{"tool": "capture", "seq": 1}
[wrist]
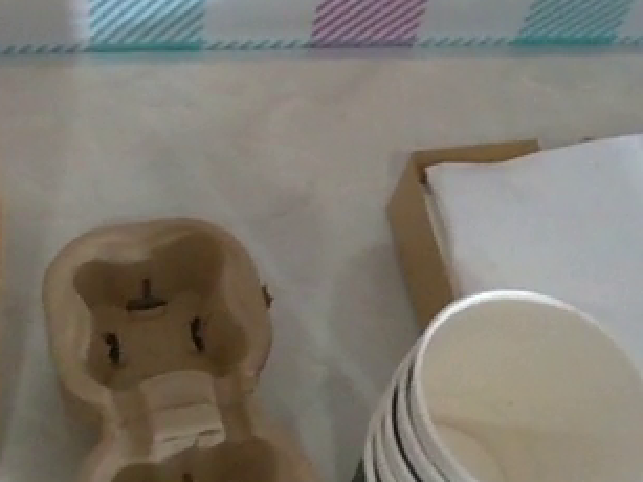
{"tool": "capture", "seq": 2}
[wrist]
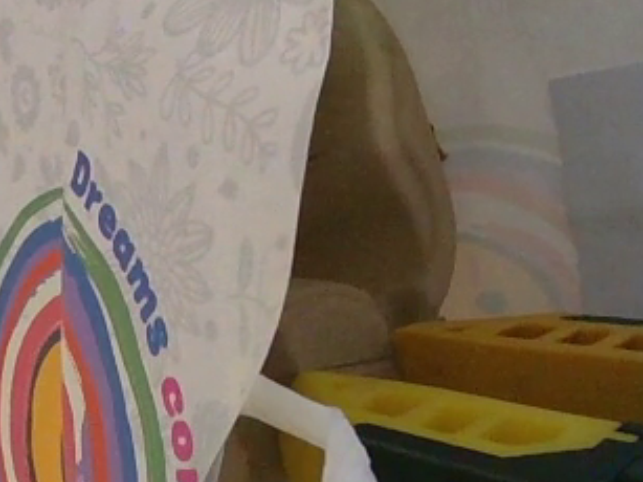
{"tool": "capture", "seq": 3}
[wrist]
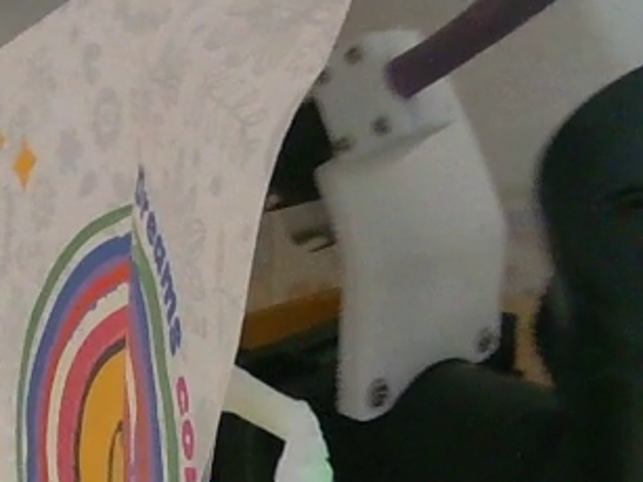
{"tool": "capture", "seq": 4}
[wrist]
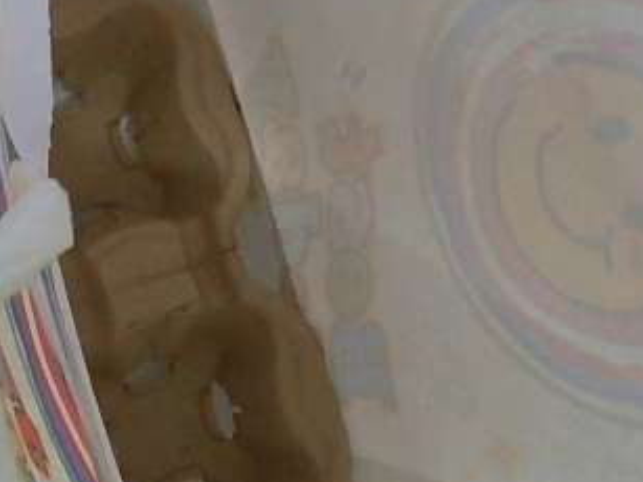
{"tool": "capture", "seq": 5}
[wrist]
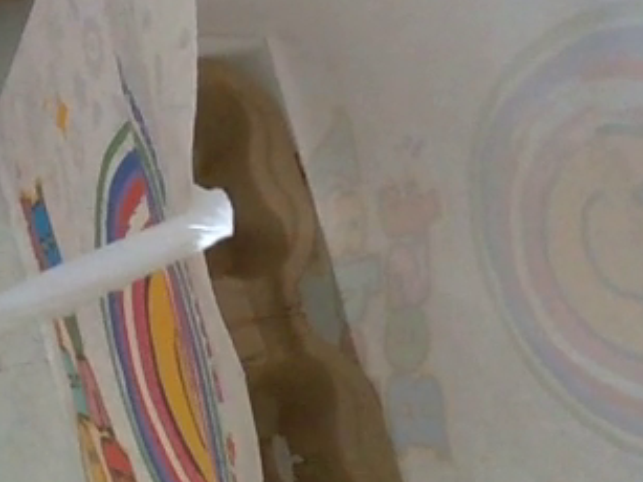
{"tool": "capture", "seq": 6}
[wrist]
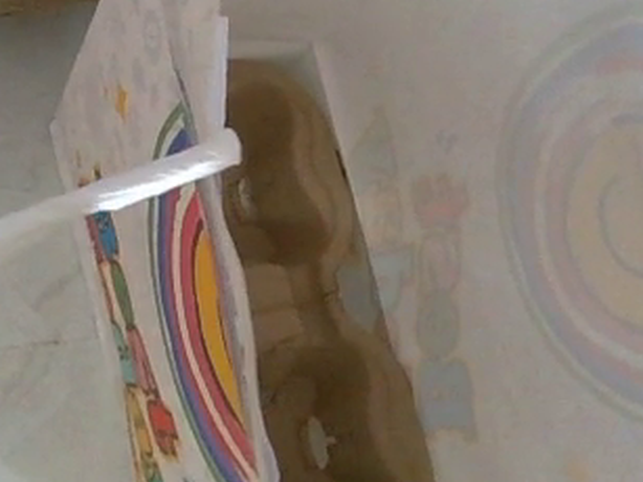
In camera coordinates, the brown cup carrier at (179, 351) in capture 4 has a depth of 0.30 m.
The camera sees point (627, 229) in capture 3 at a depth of 0.09 m.
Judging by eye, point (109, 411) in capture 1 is 0.37 m from the camera.
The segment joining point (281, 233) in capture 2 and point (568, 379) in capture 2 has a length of 0.09 m.
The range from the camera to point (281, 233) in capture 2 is 0.10 m.
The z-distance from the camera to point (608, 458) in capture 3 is 0.11 m.
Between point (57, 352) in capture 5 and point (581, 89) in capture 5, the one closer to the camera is point (581, 89) in capture 5.
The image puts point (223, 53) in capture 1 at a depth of 0.64 m.
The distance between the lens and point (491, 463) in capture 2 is 0.11 m.
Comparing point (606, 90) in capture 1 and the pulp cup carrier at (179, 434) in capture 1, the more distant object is point (606, 90) in capture 1.
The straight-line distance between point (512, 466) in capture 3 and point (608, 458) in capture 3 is 0.04 m.
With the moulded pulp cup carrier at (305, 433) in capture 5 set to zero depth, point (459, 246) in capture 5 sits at -0.05 m.
